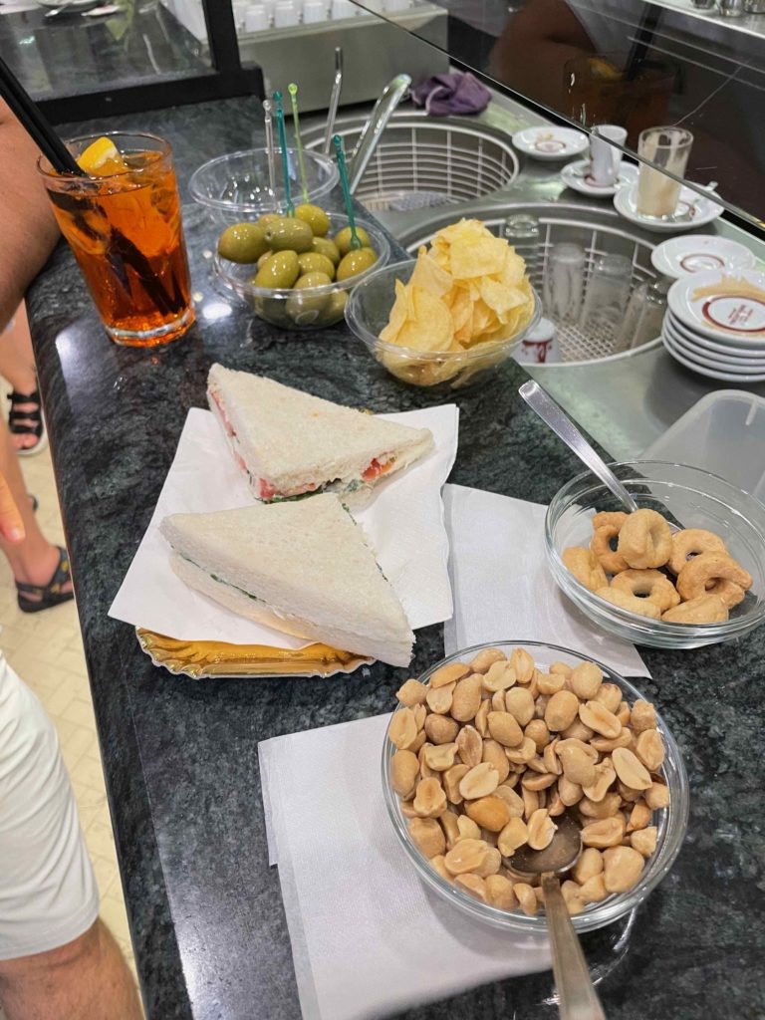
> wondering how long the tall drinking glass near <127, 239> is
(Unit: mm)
138 mm
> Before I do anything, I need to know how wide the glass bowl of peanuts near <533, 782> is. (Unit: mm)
130 mm
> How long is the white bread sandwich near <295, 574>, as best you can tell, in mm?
137 mm
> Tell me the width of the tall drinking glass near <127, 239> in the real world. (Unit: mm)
70 mm
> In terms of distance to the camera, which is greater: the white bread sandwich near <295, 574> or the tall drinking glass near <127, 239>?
The tall drinking glass
